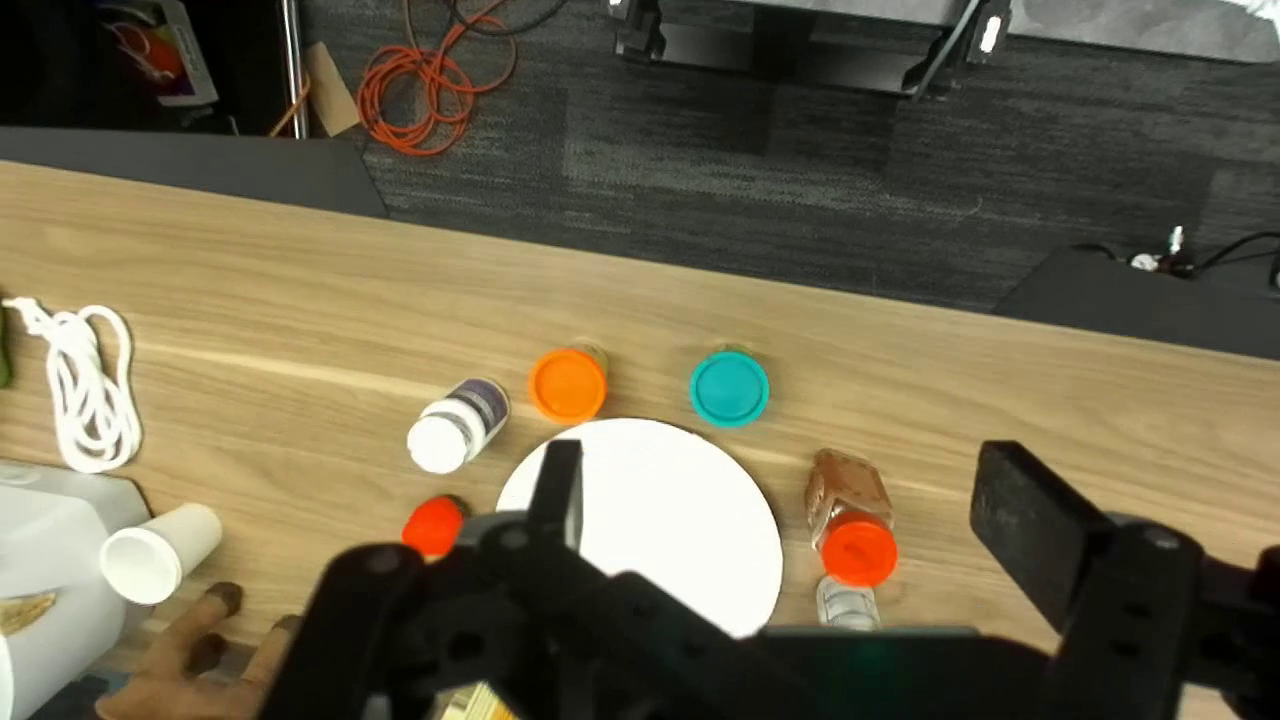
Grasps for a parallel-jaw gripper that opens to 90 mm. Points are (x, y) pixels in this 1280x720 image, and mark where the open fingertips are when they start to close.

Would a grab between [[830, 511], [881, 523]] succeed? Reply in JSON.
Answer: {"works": false, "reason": "too_narrow"}

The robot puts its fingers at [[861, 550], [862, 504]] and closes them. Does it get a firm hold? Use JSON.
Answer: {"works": false, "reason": "too_narrow"}

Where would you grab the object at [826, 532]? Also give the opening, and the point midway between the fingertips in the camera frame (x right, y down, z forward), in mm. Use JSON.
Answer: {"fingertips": [[802, 517], [905, 537]], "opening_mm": 64, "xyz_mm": [131, 102, 458]}

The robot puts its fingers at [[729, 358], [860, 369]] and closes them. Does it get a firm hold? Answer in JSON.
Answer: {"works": false, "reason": "finger_hits_object"}

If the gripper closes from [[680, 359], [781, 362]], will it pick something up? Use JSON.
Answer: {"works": true}

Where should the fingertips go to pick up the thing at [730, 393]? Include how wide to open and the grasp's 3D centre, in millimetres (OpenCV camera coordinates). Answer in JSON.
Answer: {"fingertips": [[679, 372], [781, 382]], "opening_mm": 69, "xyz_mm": [59, 9, 500]}

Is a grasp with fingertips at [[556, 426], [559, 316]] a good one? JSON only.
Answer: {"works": true}

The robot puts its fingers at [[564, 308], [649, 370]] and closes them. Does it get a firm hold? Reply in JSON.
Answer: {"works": false, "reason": "slips"}

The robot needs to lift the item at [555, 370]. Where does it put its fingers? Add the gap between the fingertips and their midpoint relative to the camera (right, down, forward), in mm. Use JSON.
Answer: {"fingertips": [[537, 341], [618, 407]], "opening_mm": 73, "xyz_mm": [-47, 7, 514]}

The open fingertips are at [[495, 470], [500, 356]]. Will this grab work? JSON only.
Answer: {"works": false, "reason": "slips"}

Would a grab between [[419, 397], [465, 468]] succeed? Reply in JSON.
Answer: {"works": true}

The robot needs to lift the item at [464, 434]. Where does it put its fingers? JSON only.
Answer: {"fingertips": [[424, 391], [490, 461]]}

